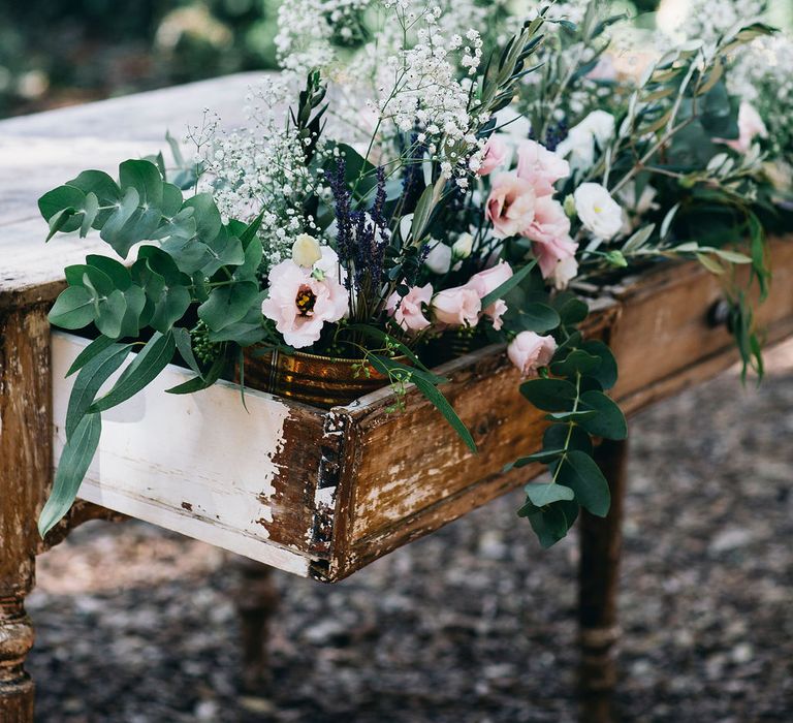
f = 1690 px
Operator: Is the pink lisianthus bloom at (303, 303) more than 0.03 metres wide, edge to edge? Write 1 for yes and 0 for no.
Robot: 1
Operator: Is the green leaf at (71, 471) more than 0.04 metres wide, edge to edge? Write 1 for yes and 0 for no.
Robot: 0
